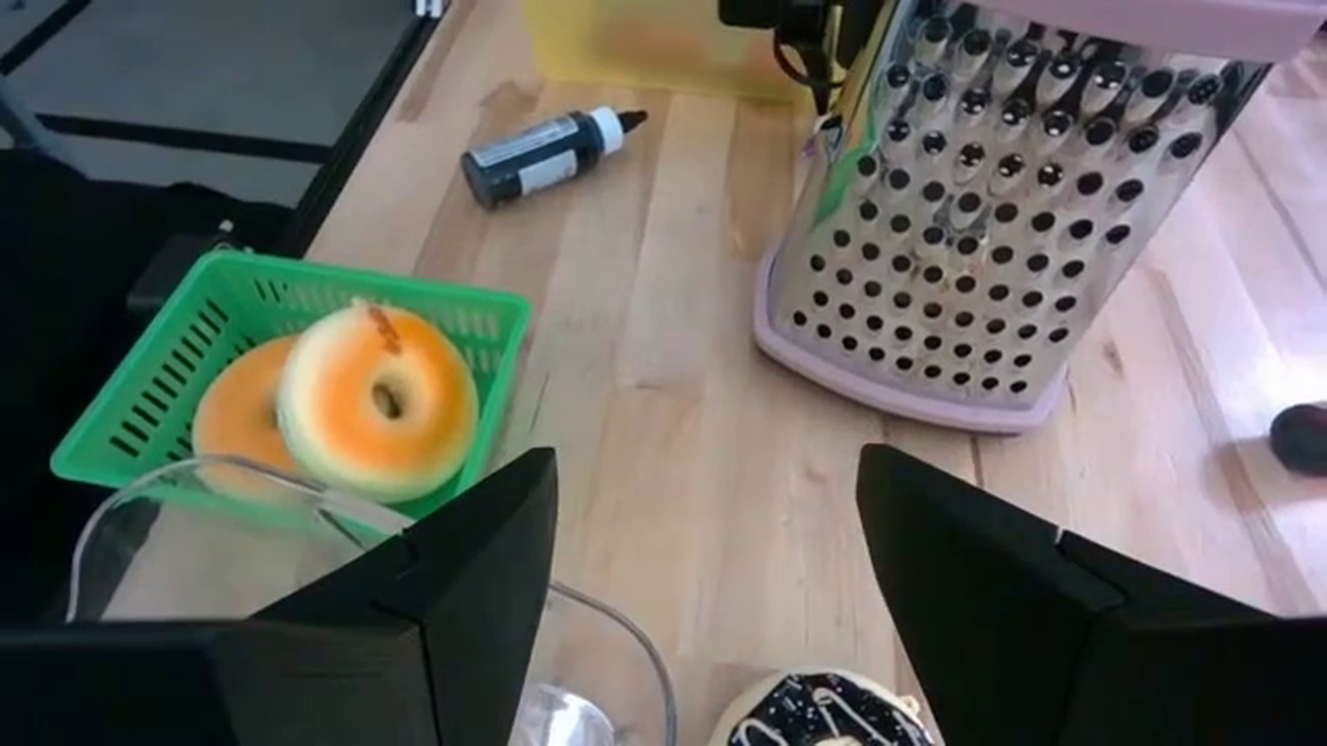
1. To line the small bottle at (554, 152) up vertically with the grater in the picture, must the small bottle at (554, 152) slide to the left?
no
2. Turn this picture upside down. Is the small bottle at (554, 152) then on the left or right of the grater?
right
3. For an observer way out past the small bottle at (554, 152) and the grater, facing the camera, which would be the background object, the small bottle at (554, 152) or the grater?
the grater
